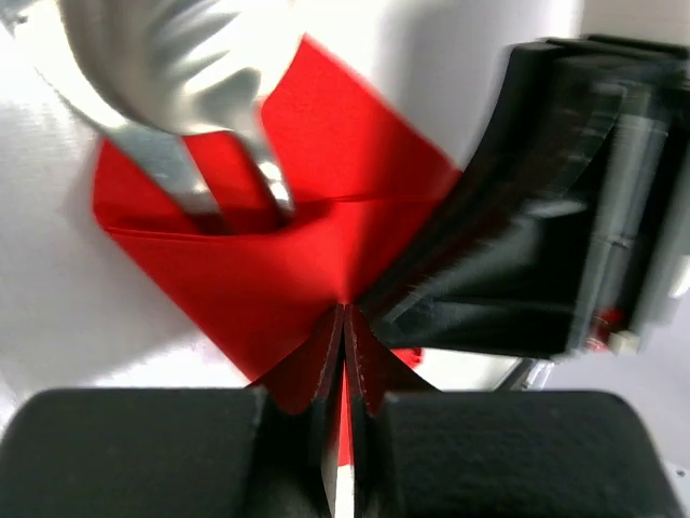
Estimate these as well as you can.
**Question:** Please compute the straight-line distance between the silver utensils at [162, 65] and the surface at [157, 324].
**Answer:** Straight line: 6.8 cm.

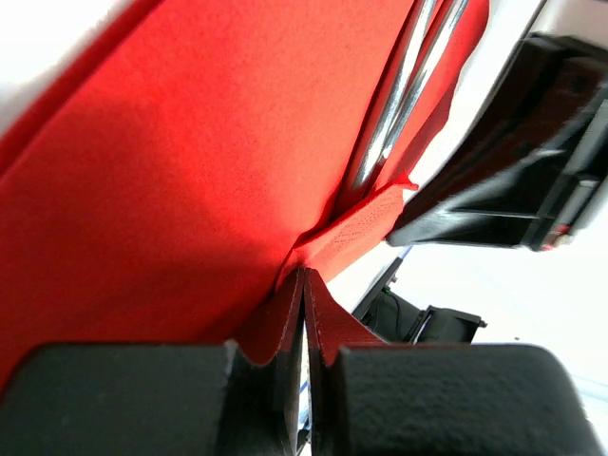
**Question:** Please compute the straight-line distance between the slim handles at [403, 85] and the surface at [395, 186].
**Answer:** Straight line: 5.2 cm.

